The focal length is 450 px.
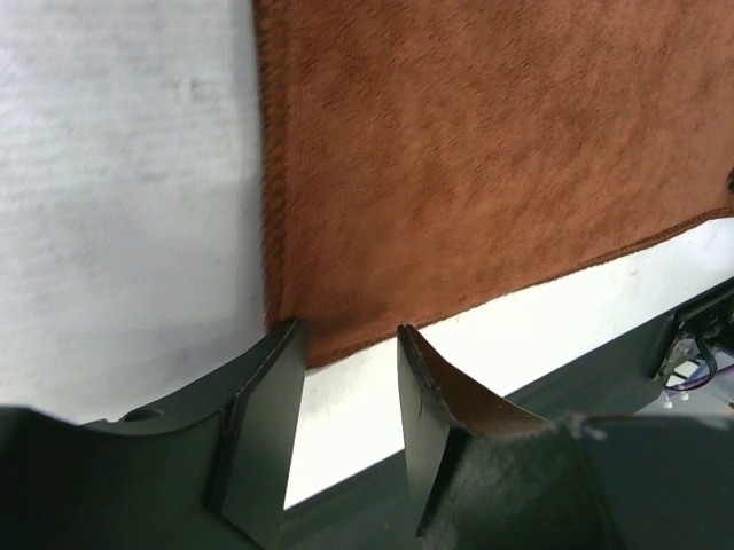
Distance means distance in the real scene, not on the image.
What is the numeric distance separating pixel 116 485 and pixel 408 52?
11.9cm

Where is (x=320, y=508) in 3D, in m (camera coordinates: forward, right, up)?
(0.222, -0.022, -0.113)

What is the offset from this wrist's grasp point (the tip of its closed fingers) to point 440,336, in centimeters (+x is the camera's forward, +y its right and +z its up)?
(5.4, 3.9, -0.8)

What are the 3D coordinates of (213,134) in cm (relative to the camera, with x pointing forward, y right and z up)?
(11.2, -3.7, 3.6)

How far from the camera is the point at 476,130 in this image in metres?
0.15

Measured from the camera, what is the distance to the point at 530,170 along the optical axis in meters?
0.17

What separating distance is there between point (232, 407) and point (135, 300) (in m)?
0.06

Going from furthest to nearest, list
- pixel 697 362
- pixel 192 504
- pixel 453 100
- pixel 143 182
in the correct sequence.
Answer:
pixel 697 362 → pixel 453 100 → pixel 143 182 → pixel 192 504

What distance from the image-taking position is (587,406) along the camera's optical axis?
346 mm

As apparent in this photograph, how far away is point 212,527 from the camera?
0.07 meters

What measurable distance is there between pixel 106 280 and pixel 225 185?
0.128ft

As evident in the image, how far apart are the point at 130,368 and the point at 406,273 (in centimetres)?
9.6

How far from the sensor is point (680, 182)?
237 mm

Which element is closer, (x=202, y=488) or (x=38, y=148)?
(x=202, y=488)

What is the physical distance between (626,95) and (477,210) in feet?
0.26

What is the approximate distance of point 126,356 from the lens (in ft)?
0.42

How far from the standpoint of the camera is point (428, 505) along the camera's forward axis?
0.240ft

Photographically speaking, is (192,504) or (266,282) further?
(266,282)

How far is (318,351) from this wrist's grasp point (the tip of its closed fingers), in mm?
20

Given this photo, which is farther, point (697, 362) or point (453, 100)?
point (697, 362)

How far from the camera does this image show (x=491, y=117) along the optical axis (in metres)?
0.15

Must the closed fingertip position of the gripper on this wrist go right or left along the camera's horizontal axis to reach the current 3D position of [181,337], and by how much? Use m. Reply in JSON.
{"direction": "left", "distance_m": 0.050}

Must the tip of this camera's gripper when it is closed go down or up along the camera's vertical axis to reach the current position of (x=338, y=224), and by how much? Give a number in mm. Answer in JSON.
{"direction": "up", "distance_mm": 34}

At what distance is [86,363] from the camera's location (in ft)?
0.41

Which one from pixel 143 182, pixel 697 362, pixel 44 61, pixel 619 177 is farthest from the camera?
pixel 697 362

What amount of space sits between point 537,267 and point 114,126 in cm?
17.7

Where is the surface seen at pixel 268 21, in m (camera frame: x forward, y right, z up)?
(0.102, -0.022, 0.059)
